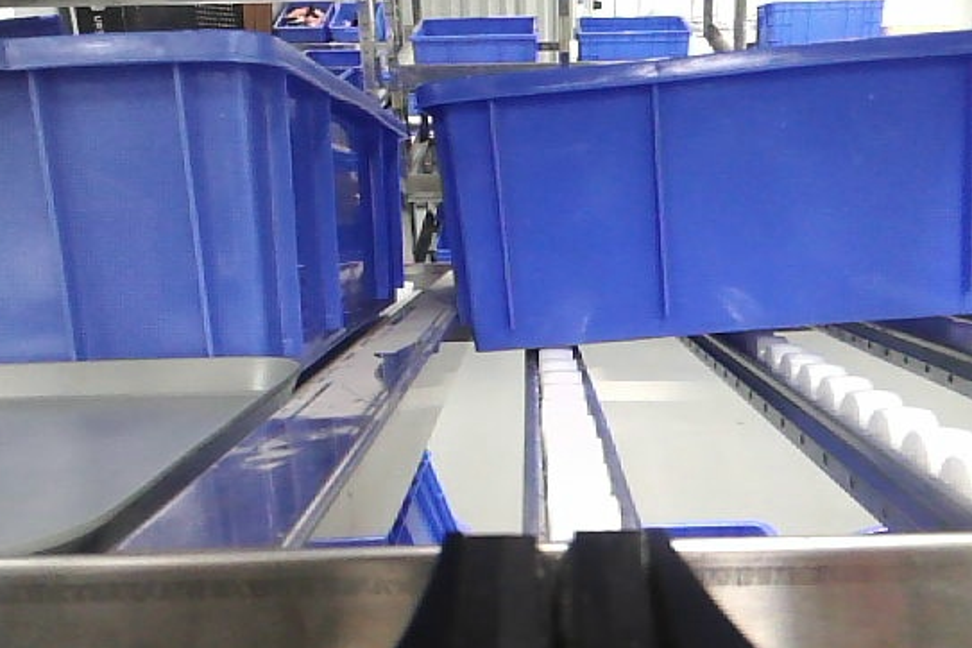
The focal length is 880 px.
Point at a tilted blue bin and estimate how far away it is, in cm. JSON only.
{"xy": [777, 185], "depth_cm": 55.0}
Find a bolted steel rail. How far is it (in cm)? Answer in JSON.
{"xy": [188, 638], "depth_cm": 17.7}
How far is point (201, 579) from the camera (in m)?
0.178
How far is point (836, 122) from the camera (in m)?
0.541
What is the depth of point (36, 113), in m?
0.405
